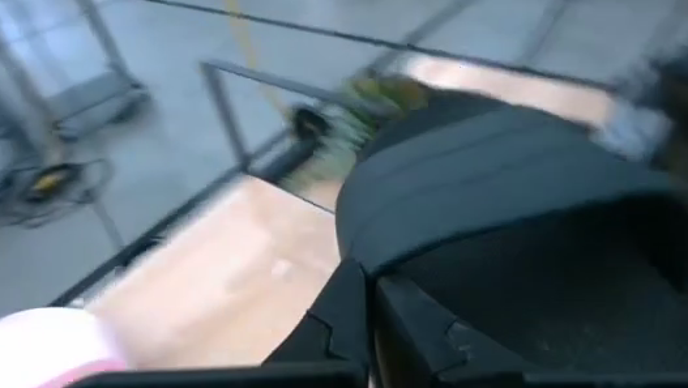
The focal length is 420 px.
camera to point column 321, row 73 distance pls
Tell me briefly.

Somewhere near 2.69 m.

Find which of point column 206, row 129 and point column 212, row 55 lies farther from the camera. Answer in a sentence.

It's point column 212, row 55.

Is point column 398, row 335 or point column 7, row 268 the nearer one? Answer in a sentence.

Point column 398, row 335 is in front.

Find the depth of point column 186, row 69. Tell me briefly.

2.97 m or so.

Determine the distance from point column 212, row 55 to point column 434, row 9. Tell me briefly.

1.66 m or so.

